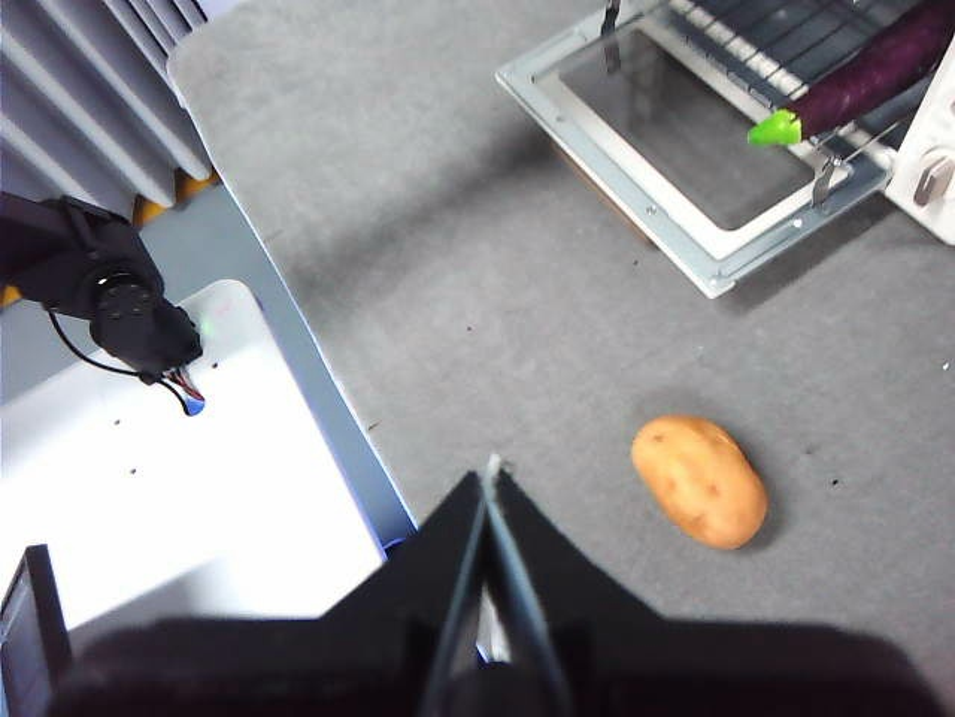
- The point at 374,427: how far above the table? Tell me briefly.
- Measured up from the table, the point at 374,427 is at 0.0 centimetres.
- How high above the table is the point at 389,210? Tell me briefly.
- The point at 389,210 is 0.0 centimetres above the table.
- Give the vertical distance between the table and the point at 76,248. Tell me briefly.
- Relative to the table, the height of the point at 76,248 is 15.0 centimetres.
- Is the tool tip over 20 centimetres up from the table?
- Yes
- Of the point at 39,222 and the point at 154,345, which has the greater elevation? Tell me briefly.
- Of the point at 39,222 and the point at 154,345, the point at 39,222 is higher.
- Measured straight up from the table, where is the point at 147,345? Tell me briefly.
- Relative to the table, the height of the point at 147,345 is 5.9 centimetres.
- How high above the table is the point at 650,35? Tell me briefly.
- Relative to the table, the height of the point at 650,35 is 3.7 centimetres.
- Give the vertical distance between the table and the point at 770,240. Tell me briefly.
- The point at 770,240 is 3.7 centimetres above the table.
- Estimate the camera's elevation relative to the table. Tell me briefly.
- The lens's height over the table is 46.9 centimetres.
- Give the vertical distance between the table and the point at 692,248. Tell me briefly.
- Measured up from the table, the point at 692,248 is at 4.4 centimetres.
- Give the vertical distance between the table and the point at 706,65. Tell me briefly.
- The point at 706,65 is 3.8 centimetres above the table.
